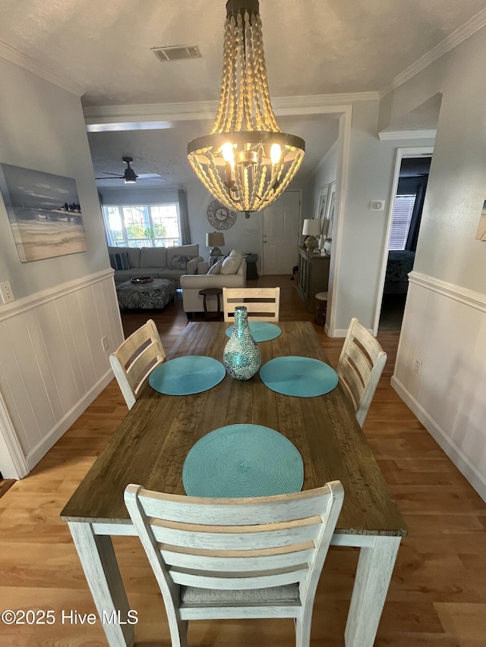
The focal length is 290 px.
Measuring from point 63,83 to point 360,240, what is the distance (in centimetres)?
289

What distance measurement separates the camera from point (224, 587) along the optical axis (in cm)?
71

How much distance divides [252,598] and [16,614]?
3.46 ft

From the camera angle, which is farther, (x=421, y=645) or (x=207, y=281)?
(x=207, y=281)

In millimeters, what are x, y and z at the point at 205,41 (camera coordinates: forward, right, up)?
(1709, -222, 1665)

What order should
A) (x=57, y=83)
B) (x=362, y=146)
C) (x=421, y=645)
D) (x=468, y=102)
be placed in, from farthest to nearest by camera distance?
(x=362, y=146)
(x=57, y=83)
(x=468, y=102)
(x=421, y=645)

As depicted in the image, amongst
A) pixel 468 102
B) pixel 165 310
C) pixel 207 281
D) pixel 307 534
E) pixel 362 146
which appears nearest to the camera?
pixel 307 534

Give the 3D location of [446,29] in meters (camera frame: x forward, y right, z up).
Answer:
(1.64, 1.15, 1.67)

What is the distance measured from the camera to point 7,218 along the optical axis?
64.5 inches

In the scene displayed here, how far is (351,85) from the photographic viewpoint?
2.42 meters

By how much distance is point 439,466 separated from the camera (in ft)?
5.64

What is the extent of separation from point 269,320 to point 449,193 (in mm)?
1370

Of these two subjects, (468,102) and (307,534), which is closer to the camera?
(307,534)

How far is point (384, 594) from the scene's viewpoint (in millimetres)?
803

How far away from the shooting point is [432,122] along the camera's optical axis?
2525mm

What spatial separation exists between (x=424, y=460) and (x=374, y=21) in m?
2.51

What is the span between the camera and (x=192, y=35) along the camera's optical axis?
165 cm

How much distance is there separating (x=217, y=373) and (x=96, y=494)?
69cm

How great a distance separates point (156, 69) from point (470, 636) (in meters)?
3.39

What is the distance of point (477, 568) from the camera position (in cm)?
124

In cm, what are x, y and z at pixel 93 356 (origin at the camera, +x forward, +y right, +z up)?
(248, -128, -28)

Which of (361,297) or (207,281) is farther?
(207,281)

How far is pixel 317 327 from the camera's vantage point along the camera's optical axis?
3.83 meters
